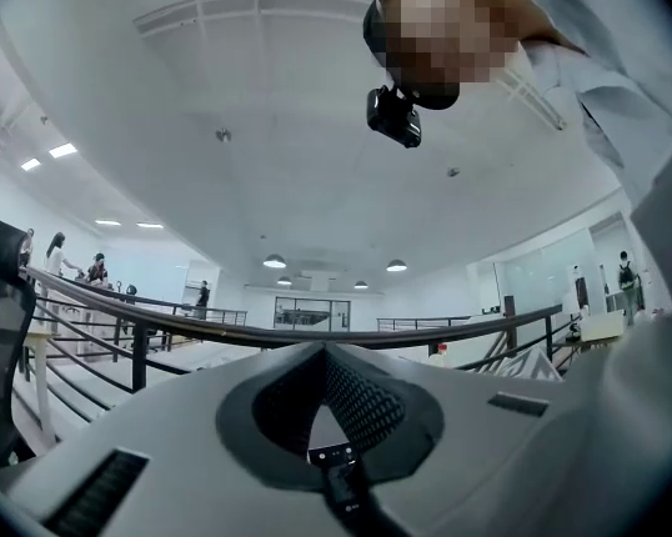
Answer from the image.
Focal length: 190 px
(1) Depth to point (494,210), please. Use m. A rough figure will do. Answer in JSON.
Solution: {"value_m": 3.42}
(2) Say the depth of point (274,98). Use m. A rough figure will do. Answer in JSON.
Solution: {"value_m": 1.72}
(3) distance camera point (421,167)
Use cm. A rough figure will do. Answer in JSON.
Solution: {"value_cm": 285}
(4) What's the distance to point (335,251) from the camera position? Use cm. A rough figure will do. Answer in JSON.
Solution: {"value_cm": 623}
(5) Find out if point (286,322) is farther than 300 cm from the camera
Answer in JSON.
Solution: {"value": true}
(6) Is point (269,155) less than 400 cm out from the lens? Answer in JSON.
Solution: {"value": true}
